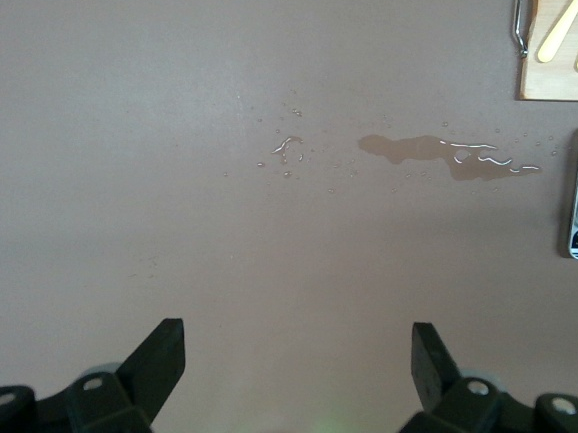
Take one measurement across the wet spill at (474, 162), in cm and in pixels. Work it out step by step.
Real size: about 27.8 cm
Endpoints: (358, 144), (537, 172)
Apparent size = sqrt((537 - 358)^2 + (172 - 144)^2) = 181 px
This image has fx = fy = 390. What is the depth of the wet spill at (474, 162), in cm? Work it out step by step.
Distance from the camera = focal length * real size / apparent size = 390 * 27.8 / 181 = 59.9 cm
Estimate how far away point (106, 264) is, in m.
0.633
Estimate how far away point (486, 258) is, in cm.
61.5
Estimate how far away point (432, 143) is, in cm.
58.2
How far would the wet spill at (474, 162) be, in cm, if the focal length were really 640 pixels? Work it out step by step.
Distance from the camera = focal length * real size / apparent size = 640 * 27.8 / 181 = 98.3 cm
